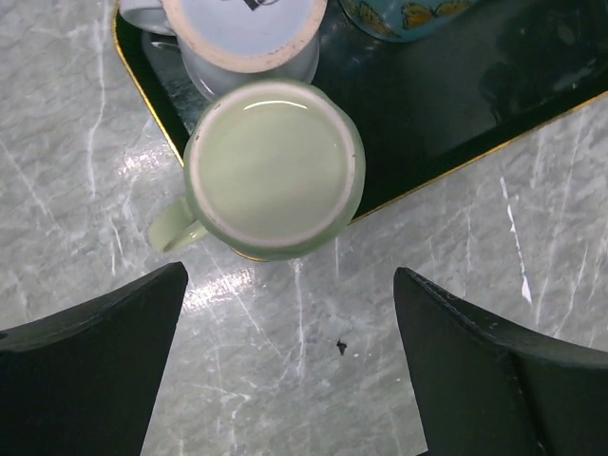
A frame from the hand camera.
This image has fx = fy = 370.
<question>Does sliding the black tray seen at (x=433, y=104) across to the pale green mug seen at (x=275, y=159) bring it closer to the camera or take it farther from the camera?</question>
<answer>closer</answer>
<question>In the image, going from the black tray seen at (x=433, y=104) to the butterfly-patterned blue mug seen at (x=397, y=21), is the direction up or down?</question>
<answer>up</answer>
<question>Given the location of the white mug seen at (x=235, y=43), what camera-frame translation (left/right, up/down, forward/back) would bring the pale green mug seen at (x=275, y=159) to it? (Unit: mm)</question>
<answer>left: 16 mm, then up: 45 mm, then back: 9 mm</answer>
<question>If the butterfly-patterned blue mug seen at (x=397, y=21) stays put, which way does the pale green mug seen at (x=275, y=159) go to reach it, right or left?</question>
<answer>right</answer>
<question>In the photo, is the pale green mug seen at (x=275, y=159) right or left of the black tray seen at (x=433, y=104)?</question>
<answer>left</answer>
